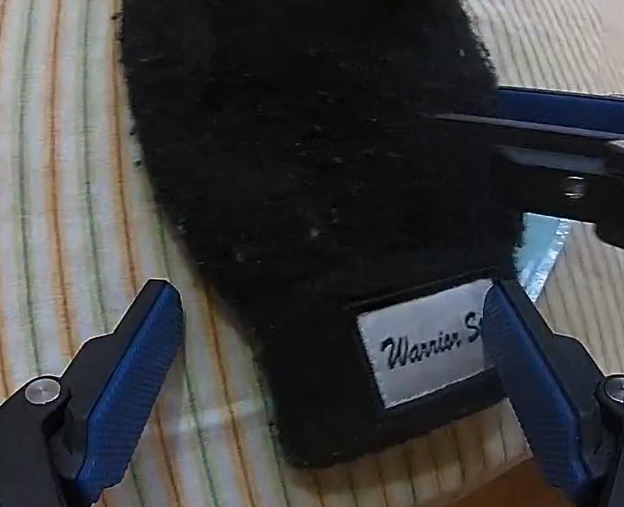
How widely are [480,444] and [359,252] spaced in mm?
84

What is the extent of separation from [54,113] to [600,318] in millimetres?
212

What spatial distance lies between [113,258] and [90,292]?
1.1 cm

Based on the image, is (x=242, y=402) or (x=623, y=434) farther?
(x=242, y=402)

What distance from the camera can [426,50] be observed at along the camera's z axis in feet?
0.481

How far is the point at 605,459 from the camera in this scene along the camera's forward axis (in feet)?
0.220

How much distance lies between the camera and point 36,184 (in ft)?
0.393

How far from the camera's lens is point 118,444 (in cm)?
8.2

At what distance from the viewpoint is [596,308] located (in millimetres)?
191

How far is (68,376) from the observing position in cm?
8.5

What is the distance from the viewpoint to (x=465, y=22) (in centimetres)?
16.3

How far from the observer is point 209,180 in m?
0.121

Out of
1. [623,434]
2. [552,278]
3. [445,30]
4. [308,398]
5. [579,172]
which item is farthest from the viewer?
[552,278]

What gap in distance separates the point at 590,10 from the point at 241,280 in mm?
273

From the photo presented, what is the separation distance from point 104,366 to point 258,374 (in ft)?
0.170

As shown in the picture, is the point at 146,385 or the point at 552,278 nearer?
the point at 146,385

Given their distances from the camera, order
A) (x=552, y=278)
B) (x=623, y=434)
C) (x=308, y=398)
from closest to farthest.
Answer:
1. (x=623, y=434)
2. (x=308, y=398)
3. (x=552, y=278)

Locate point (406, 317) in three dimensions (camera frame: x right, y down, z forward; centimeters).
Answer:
(2.2, 1.5, 11.9)

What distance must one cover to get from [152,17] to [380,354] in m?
0.108

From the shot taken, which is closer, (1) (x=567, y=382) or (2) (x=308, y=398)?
(1) (x=567, y=382)

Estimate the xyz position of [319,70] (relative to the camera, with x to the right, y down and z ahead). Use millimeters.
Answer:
(2, -48, 130)

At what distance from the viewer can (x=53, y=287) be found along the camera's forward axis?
0.117 metres

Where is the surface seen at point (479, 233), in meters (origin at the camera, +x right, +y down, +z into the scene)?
(0.044, -0.004, 0.133)
